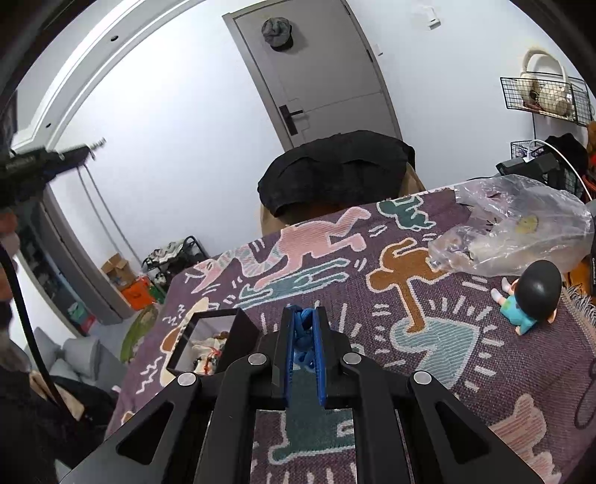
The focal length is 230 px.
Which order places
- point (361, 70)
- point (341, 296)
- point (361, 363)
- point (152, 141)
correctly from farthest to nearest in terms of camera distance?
point (152, 141) → point (361, 70) → point (341, 296) → point (361, 363)

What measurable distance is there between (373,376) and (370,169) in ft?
2.049

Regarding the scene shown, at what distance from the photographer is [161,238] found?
1906 millimetres

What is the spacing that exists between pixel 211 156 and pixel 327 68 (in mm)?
1092

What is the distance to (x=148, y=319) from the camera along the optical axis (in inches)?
78.16

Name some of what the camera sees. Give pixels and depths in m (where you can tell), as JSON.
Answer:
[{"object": "open box", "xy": [209, 343], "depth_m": 0.325}, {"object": "patterned blanket", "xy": [428, 317], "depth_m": 0.255}, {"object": "clear plastic bag", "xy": [522, 227]}]

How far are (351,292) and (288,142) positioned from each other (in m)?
1.478

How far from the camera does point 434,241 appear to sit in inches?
12.36

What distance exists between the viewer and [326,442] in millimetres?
179

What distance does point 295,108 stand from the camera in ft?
4.529

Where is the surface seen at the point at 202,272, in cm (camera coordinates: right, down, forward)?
(-26.3, 4.4, 57.0)

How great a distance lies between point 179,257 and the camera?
5.953 ft

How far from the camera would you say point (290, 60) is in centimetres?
116.3

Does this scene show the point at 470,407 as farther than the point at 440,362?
No

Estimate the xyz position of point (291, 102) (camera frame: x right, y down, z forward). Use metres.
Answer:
(-0.069, -1.084, 1.352)

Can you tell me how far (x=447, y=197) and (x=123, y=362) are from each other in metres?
2.613

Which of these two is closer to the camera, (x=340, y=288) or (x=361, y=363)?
(x=361, y=363)

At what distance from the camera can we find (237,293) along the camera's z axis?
45.8 centimetres
